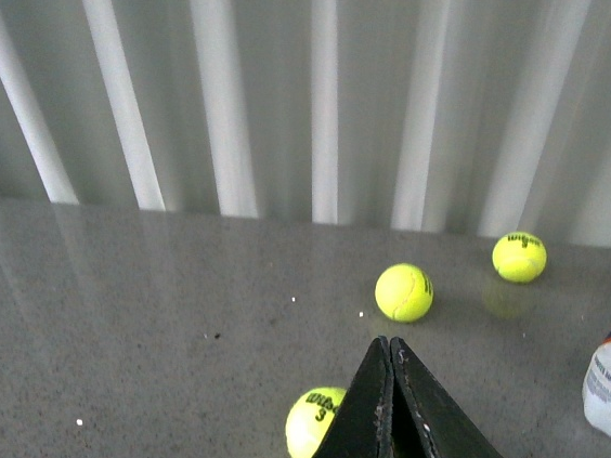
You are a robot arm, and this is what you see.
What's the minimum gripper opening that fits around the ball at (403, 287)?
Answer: approximately 6.7 cm
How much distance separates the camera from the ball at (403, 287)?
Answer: approximately 48.7 cm
